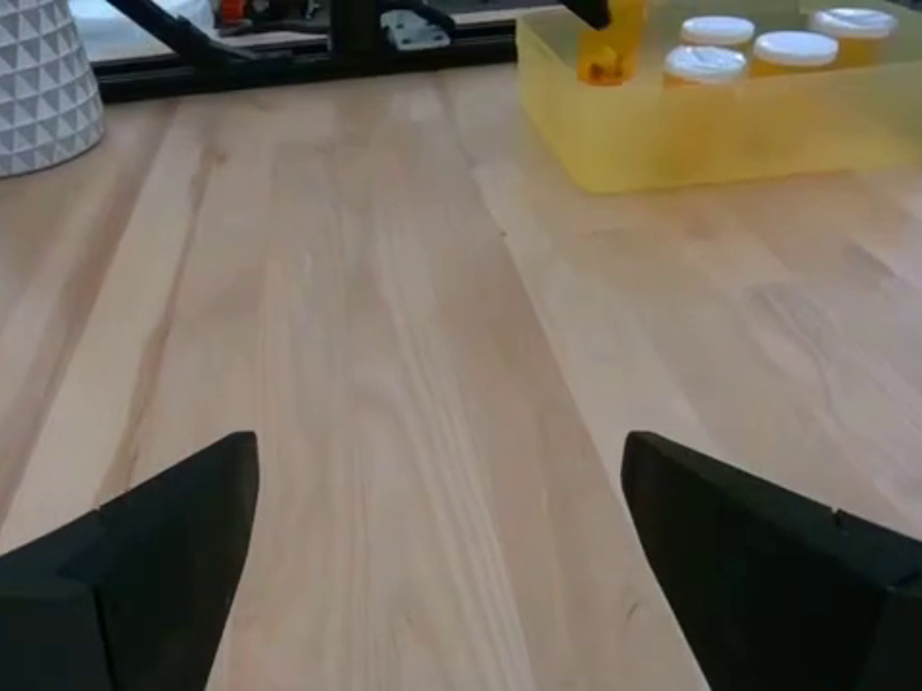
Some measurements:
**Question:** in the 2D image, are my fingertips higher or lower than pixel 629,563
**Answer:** higher

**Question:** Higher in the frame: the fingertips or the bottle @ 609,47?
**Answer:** the bottle @ 609,47

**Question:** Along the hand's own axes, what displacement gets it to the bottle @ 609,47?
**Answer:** 5.5 inches to the right, then 3.9 inches up, then 13.9 inches forward

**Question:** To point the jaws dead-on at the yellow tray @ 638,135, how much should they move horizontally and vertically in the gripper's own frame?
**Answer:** 5.7 inches to the right, then 1.8 inches up

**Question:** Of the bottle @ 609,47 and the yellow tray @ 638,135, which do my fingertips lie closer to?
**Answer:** the yellow tray

